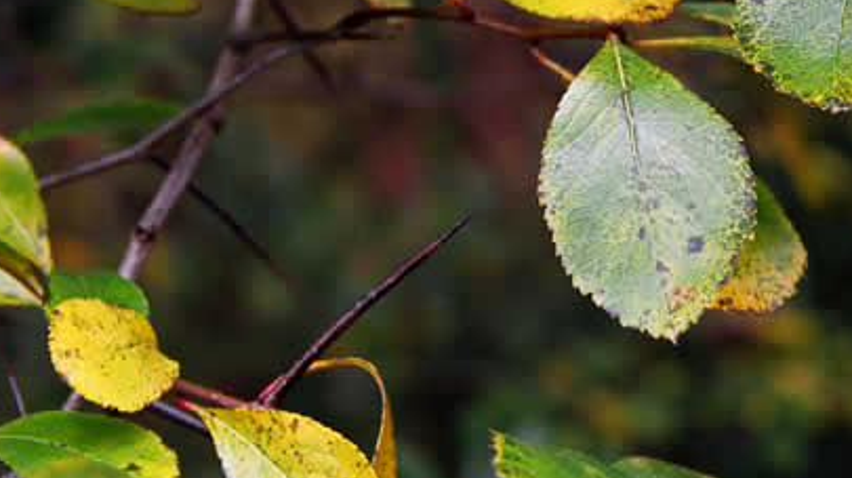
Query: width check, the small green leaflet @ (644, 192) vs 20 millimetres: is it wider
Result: Yes
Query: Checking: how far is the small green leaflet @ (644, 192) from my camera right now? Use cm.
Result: About 22.3 centimetres
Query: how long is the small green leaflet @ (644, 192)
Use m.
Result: About 0.048 metres
